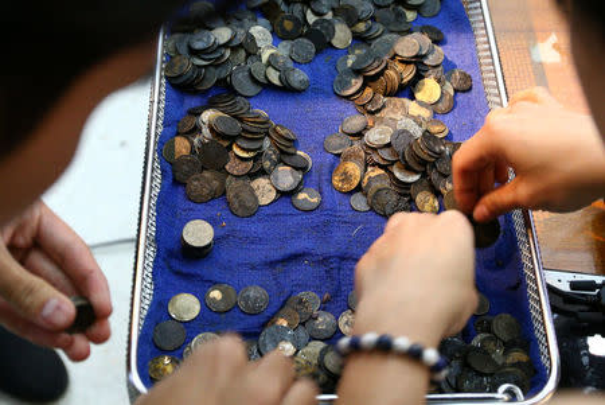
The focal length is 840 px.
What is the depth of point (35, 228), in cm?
56.5
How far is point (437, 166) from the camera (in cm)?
66.9
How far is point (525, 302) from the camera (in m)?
0.63
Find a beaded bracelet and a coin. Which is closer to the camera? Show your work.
Beaded bracelet: pixel (397, 349), depth ~ 45.2 cm
Coin: pixel (274, 338), depth ~ 60.5 cm
Compare the depths: 45.2 < 60.5
Closer: beaded bracelet
